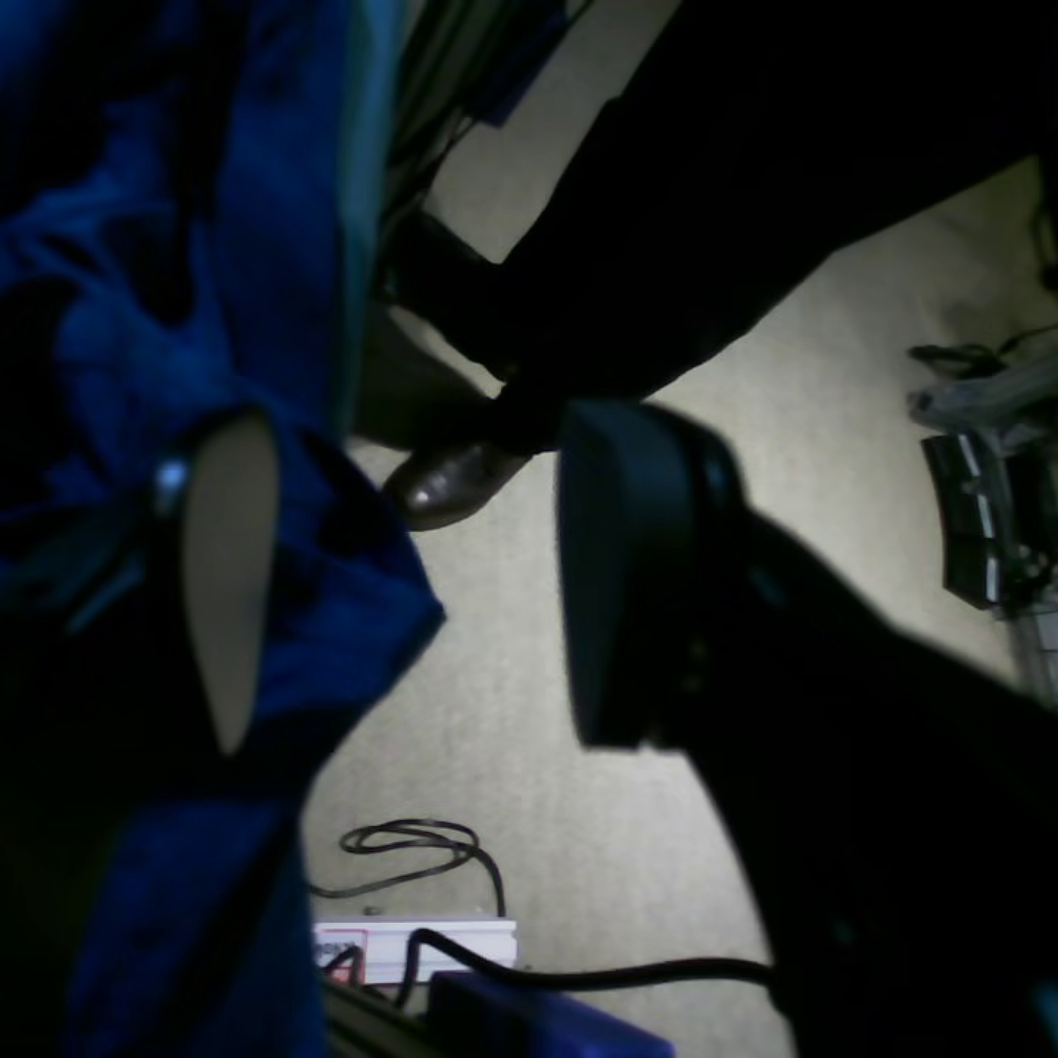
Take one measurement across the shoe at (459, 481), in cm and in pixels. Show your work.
True size ~ 9.0 cm
Edge pixels: (437, 449), (479, 509)
Apparent size = sqrt((479 - 437)**2 + (509 - 449)**2) = 73 px
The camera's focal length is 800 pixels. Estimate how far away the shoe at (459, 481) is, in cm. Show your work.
Depth = focal length * true size / apparent size = 800 * 9.0 / 73 = 98.6 cm
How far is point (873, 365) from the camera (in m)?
1.717
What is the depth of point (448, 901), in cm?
88.6
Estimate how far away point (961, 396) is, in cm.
172.5
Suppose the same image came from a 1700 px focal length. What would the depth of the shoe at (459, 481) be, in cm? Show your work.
Depth = focal length * true size / apparent size = 1700 * 9.0 / 73 = 209.6 cm
